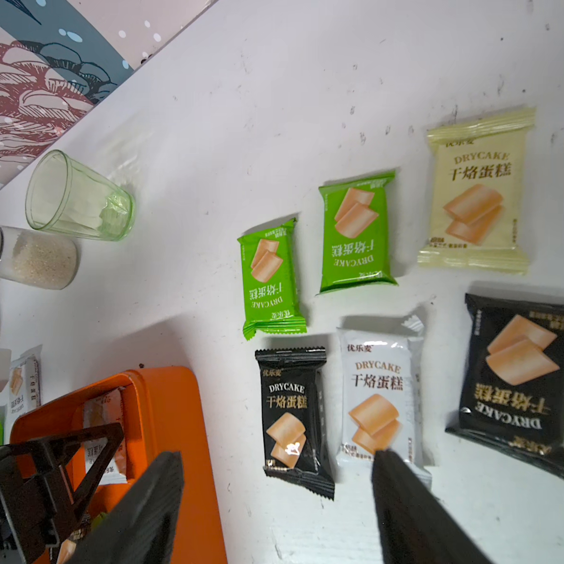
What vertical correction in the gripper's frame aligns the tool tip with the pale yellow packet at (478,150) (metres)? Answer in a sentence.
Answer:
The TCP, moving up or down in the gripper's own frame to center on the pale yellow packet at (478,150), needs to go 0.069 m up.
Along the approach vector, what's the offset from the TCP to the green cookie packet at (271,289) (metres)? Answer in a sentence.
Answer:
In the gripper's forward direction, the gap from the tips to the green cookie packet at (271,289) measures 0.153 m.
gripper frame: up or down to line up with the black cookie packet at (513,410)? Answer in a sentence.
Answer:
To aim directly at the black cookie packet at (513,410), the end effector must shift, in its own frame, down.
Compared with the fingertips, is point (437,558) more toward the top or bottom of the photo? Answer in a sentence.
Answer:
Point (437,558) is nearer the bottom of the photo than the fingertips.
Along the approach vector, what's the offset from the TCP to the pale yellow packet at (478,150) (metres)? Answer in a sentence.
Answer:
In the gripper's forward direction, the gap from the tips to the pale yellow packet at (478,150) measures 0.140 m.
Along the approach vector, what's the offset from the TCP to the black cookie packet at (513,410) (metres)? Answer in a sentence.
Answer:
In the gripper's forward direction, the gap from the tips to the black cookie packet at (513,410) measures 0.058 m.
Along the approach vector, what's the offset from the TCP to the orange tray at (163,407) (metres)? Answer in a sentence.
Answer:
In the gripper's forward direction, the gap from the tips to the orange tray at (163,407) measures 0.115 m.
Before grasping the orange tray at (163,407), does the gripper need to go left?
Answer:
yep
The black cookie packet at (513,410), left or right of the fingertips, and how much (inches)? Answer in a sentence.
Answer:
Taken left-right from the claw, the black cookie packet at (513,410) is located 4.8 in right.
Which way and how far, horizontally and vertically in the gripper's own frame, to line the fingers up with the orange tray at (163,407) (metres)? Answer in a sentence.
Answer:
Aligning the claw with the orange tray at (163,407) in gripper coordinates takes 0.084 m left and 0.098 m down.
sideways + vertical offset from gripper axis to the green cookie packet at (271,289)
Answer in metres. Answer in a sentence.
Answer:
Aligning the claw with the green cookie packet at (271,289) in the gripper's own frame takes 0.003 m left and 0.024 m down.
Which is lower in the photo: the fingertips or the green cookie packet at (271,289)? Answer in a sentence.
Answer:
In the photo, the fingertips appear lower than the green cookie packet at (271,289).
